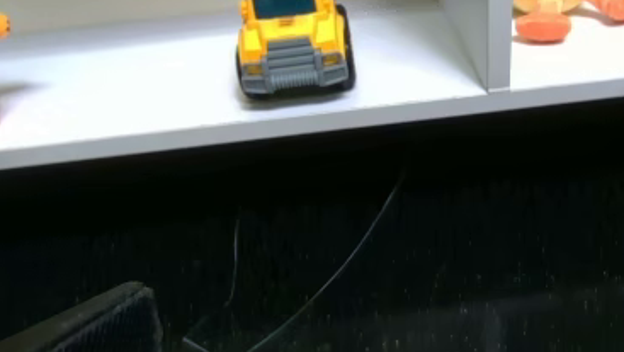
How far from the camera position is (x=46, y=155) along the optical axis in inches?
12.53

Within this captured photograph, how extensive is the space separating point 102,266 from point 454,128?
0.271m

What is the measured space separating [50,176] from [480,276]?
0.346 m

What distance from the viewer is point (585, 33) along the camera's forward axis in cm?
31.9

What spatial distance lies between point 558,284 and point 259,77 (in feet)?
0.640

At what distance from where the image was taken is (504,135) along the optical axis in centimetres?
41.4

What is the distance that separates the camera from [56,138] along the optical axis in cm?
31.9

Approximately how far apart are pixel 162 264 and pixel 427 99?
195 mm

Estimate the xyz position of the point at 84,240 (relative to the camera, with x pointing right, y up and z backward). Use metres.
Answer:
(-0.151, -0.043, -0.399)

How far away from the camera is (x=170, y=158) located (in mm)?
470

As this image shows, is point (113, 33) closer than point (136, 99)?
No

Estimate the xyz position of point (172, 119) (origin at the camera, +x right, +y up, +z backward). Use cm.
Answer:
(-7.4, 3.1, -31.5)

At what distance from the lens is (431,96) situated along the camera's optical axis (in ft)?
0.956

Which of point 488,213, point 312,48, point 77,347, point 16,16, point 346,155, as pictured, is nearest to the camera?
point 77,347

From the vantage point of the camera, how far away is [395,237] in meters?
0.343

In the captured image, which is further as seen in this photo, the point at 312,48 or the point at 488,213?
the point at 488,213

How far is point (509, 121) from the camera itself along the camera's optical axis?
42.9 centimetres

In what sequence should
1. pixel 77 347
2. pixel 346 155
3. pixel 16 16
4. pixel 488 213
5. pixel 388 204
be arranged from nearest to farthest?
pixel 77 347, pixel 488 213, pixel 388 204, pixel 346 155, pixel 16 16

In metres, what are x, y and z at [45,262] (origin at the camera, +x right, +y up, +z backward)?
(-0.171, -0.056, -0.387)

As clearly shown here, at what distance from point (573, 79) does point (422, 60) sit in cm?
9.1

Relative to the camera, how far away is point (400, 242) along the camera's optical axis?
1.108 ft

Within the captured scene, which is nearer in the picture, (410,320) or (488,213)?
(410,320)

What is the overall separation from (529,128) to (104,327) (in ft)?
1.271
